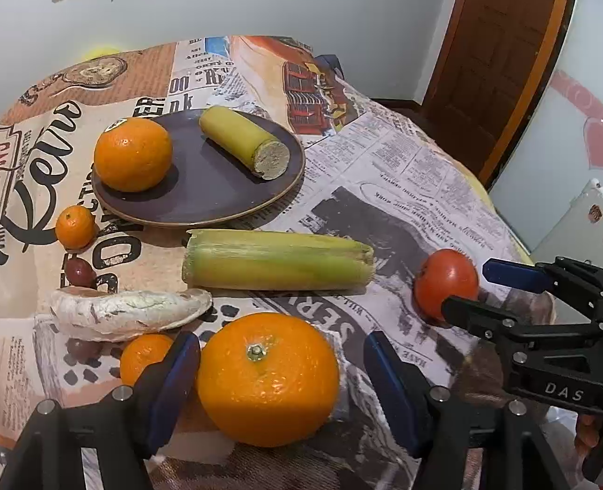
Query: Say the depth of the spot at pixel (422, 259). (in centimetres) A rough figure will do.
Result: 22 centimetres.
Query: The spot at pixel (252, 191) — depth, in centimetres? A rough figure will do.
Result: 23 centimetres.
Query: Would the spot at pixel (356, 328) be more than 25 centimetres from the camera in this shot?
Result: No.
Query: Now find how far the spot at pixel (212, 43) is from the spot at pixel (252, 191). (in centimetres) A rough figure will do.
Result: 46 centimetres.
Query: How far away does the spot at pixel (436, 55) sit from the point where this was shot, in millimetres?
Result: 1614 millimetres.
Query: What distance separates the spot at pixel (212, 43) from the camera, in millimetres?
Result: 464 millimetres.
